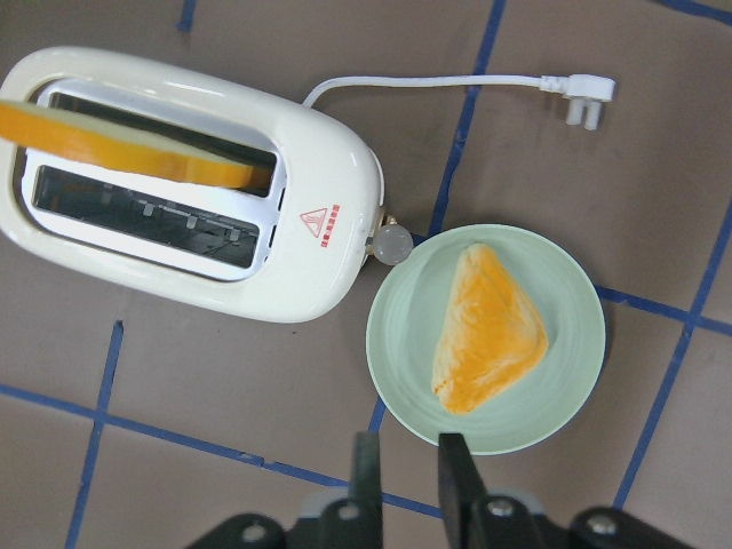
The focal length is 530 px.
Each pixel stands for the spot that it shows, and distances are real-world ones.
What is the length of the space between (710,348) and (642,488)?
0.144 meters

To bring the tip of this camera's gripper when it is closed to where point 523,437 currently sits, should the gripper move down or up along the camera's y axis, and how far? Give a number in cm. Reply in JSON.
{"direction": "down", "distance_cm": 8.6}

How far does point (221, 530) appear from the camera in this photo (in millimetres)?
106

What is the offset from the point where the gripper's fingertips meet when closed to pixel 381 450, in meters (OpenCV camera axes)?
(-0.003, 0.106, 0.329)

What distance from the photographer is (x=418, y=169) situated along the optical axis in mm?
449

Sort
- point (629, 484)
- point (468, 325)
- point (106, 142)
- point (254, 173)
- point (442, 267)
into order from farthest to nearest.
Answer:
point (629, 484)
point (442, 267)
point (468, 325)
point (254, 173)
point (106, 142)

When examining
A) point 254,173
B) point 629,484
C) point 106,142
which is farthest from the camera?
point 629,484

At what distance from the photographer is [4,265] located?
18.56 inches

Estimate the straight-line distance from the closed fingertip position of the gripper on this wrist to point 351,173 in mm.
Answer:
179

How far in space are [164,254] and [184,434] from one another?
248mm

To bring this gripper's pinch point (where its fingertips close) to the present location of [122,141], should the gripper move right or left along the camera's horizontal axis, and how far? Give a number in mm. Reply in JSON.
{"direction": "left", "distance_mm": 122}

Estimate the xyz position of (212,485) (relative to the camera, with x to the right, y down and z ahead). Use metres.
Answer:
(-0.152, 0.203, 0.499)

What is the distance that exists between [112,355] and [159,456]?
0.347 feet

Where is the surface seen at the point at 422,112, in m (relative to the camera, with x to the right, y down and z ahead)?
(0.042, -0.132, 0.442)

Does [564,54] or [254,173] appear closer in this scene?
[254,173]

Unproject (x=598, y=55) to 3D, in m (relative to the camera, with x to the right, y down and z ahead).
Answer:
(0.185, -0.177, 0.431)

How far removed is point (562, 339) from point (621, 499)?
17.1 centimetres

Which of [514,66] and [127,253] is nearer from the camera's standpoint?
[127,253]

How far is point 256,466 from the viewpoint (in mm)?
495

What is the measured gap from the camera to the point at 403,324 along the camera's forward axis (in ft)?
1.517

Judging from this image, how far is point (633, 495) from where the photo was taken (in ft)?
1.606

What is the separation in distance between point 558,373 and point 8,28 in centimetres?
55.3

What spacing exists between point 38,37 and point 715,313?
627 millimetres

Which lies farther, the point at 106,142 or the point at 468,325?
the point at 468,325

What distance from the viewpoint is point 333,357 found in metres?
0.476

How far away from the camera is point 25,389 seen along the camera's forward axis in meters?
0.490

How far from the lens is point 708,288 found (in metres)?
0.458
